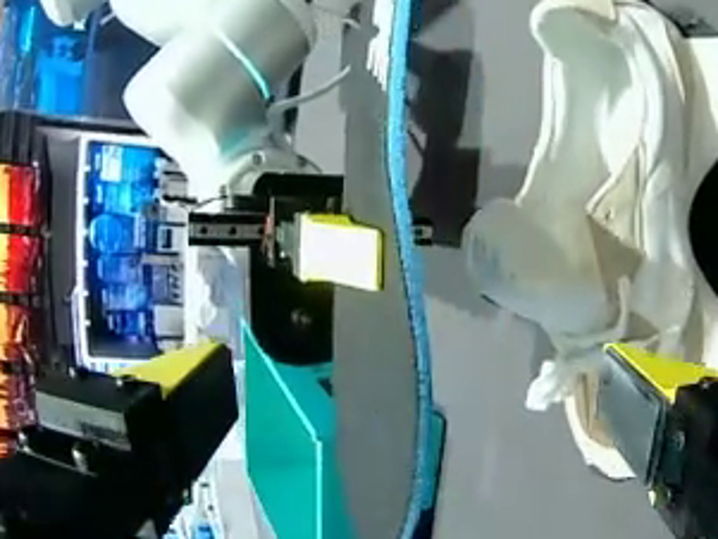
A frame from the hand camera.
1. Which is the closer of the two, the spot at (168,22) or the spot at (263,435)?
spot at (168,22)
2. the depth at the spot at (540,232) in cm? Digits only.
23.6
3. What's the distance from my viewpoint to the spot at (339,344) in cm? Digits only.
22.7
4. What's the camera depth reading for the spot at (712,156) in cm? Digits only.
23.8
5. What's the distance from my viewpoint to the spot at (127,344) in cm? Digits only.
579.1
